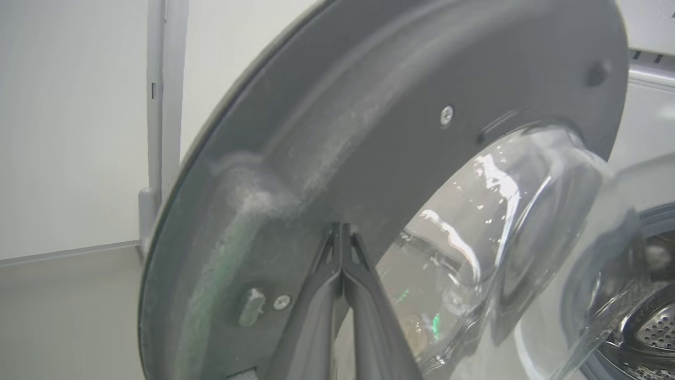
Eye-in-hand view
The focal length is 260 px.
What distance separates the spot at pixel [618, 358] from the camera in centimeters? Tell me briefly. The depth is 32.0 cm.
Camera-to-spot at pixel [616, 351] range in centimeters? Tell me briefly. Roughly 32.4 cm from the viewpoint.
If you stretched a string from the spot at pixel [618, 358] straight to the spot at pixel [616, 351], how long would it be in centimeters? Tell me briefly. Best guess: 0.8 cm.
